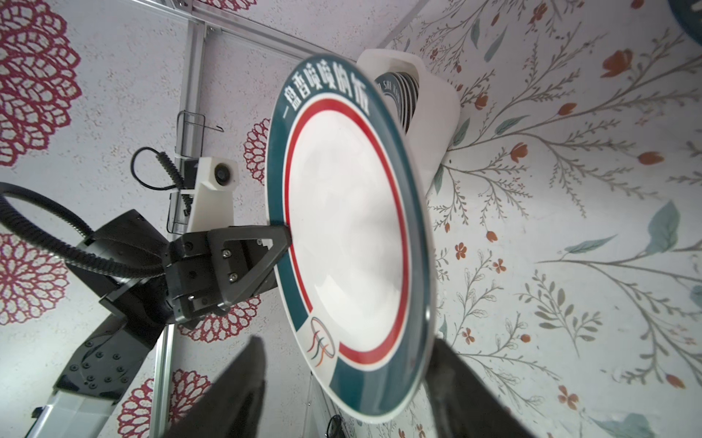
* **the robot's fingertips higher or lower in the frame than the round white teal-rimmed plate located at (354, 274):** lower
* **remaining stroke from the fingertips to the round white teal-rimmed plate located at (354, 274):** 47 mm
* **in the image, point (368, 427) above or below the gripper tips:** below
